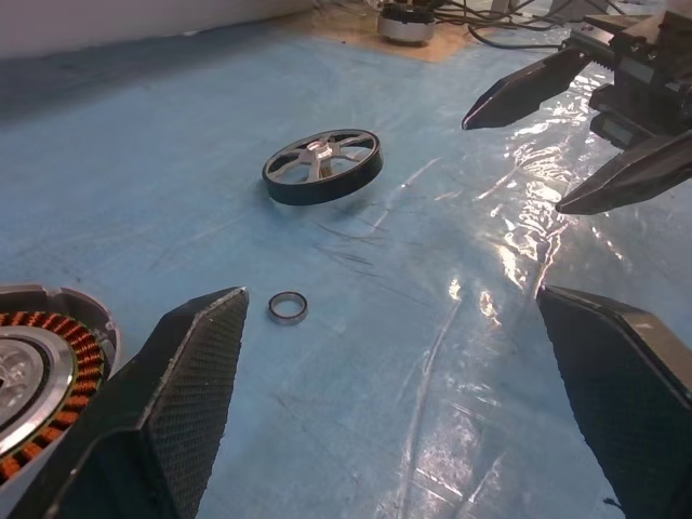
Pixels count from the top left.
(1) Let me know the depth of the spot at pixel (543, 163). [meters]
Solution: about 0.362 m
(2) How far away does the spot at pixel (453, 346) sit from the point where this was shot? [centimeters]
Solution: about 19.9 cm
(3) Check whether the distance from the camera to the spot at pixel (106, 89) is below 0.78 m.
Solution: yes
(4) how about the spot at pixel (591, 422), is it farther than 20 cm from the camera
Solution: no
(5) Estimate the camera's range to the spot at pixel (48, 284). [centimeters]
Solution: about 21.6 cm
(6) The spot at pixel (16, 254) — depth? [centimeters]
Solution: about 23.3 cm
